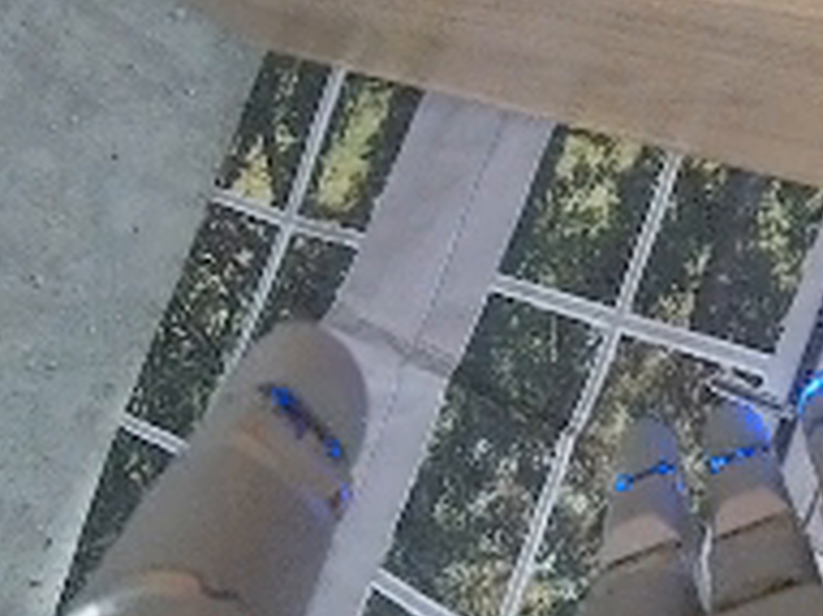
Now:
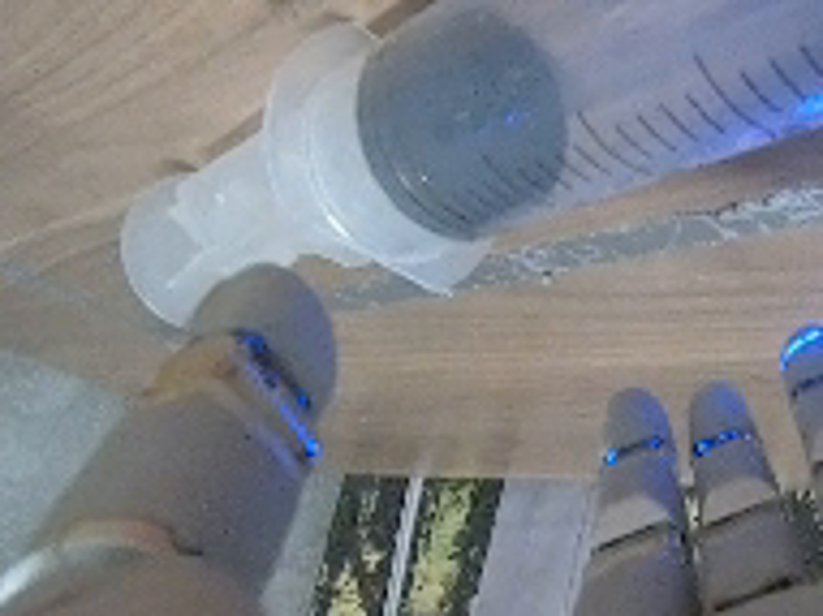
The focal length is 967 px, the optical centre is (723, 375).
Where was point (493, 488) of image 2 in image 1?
[411, 98]
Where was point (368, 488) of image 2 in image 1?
[288, 69]
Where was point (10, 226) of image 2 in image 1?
out of view
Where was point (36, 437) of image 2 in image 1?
out of view
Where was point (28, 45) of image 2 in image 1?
out of view
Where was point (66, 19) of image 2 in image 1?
out of view
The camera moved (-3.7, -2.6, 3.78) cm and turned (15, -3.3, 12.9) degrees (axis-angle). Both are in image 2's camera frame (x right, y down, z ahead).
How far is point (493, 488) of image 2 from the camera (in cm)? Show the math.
In image 1: (411, 98)
Lens distortion: small, but non-square pixels can throw off triangulation
Depth by eye ~ 75.6 cm
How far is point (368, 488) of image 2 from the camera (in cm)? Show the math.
In image 1: (288, 69)
Lens distortion: small, but non-square pixels can throw off triangulation
Depth by eye ~ 85.2 cm
